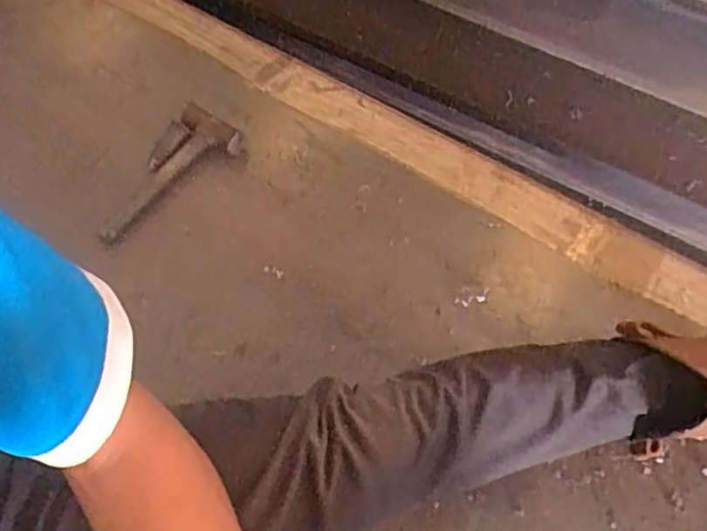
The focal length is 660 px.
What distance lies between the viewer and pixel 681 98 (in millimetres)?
1314

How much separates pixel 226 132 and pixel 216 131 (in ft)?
0.045

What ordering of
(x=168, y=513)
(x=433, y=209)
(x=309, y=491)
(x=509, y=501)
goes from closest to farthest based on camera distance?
(x=168, y=513), (x=309, y=491), (x=509, y=501), (x=433, y=209)

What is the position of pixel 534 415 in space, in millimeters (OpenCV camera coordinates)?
(149, 123, 544)

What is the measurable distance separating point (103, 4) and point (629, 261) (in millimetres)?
858

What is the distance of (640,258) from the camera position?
0.795 m

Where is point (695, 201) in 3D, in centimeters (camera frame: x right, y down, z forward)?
(66.9, -12.6, 129.9)

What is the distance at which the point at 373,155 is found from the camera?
0.882 metres

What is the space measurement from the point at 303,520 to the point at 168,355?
1.148ft

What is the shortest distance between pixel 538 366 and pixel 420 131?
425mm

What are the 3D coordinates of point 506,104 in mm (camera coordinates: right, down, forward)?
(320, -336, 1384)

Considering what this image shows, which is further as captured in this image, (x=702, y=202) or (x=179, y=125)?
(x=702, y=202)

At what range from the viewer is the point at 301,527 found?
18.61 inches

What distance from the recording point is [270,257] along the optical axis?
0.799 m

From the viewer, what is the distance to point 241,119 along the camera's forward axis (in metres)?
0.891

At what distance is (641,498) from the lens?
669 millimetres

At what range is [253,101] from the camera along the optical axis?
91.1cm

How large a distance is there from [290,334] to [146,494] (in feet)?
1.177

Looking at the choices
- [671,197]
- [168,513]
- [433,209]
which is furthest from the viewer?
[671,197]

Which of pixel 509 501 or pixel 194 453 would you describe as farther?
pixel 509 501

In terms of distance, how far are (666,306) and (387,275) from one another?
0.325 m

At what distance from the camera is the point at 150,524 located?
0.407 m
